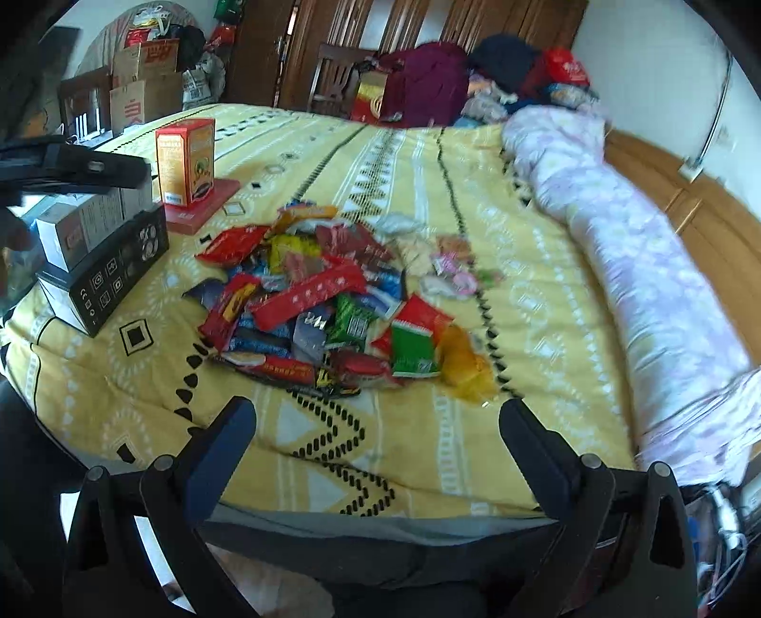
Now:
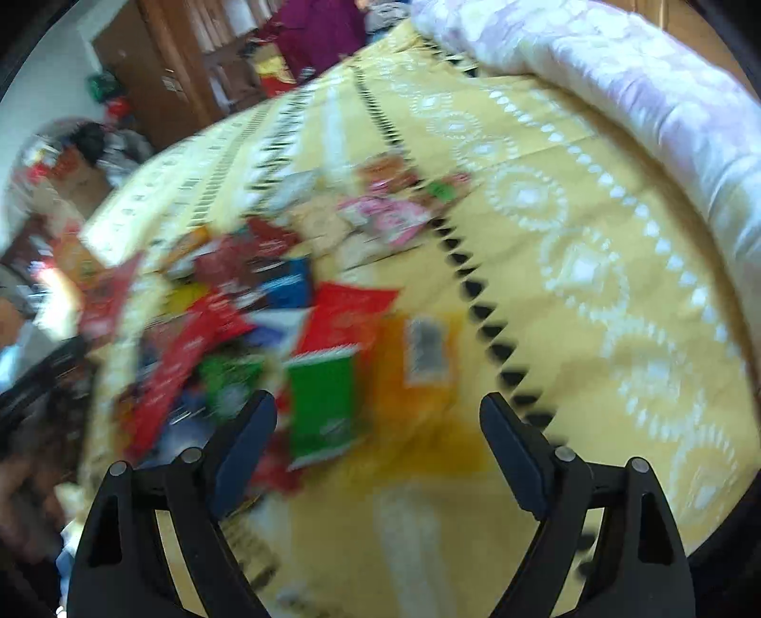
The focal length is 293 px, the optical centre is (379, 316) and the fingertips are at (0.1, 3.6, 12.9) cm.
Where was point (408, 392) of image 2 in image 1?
[475, 356]
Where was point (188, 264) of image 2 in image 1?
[314, 226]
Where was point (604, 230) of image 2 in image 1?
[564, 338]
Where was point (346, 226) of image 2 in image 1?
[430, 269]
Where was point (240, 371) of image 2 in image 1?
[363, 313]
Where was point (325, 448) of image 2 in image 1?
[415, 372]
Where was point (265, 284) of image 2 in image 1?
[379, 274]
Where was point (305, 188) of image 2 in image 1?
[407, 230]
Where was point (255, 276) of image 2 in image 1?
[374, 266]
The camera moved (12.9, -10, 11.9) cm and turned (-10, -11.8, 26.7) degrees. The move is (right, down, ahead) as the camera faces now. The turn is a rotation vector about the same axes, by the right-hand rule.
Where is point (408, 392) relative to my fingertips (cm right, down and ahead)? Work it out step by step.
Match in image 1: (475, 356)
Lens distortion: small
With the camera's turn undone = (475, 356) rotated by (10, 11.8, -26.7) degrees = (543, 241)
Shift in y = 241 - 392 = -151 px
Pixels from centre = 241 - 316 = -75 px
Depth = (focal length · move down - pixels from centre · move ahead) / shift = (293 · (-10) - (-75) · 11.9) / (-151) = (-2930 - (-892.5)) / (-151) = -2037.5 / (-151) = 13.5 cm
Right of the camera = (x - centre x) · depth / focal length = (408 - 379) · 13.5 / 293 = 1.3 cm
Down from the camera = (y - centre y) · depth / focal length = (392 - 316) · 13.5 / 293 = 3.5 cm
Offset = (right, down, depth) - fingertips = (1.3, 3.5, 13.5) - (0.1, 3.6, 12.9) = (1.2, -0.1, 0.6) cm
Would the fingertips close on that exact spot? maybe
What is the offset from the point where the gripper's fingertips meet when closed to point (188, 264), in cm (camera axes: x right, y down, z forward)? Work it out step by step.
Match in image 1: (314, 226)
Lens distortion: too large to triangulate
Depth by eye ≈ 26.4 cm
Right of the camera ≈ -20.6 cm
Down from the camera ≈ -5.6 cm
Offset = (right, down, depth) - fingertips = (-20.6, -5.6, 26.4) - (0.1, 3.6, 12.9) = (-20.7, -9.2, 13.5) cm
Would the fingertips close on that exact spot? no
